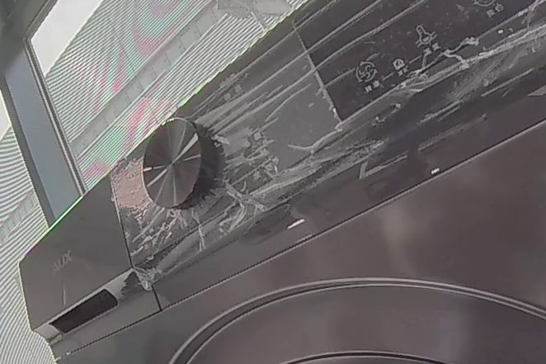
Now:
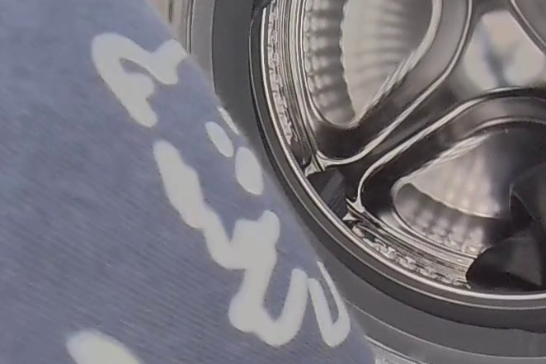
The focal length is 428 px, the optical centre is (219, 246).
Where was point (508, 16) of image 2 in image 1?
out of view
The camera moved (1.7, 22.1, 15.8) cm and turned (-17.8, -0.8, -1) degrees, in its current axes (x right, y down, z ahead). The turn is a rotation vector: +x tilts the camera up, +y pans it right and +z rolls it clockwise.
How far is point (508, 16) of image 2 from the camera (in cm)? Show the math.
In image 1: out of view, so can't triangulate
Depth by eye ≈ 33.7 cm
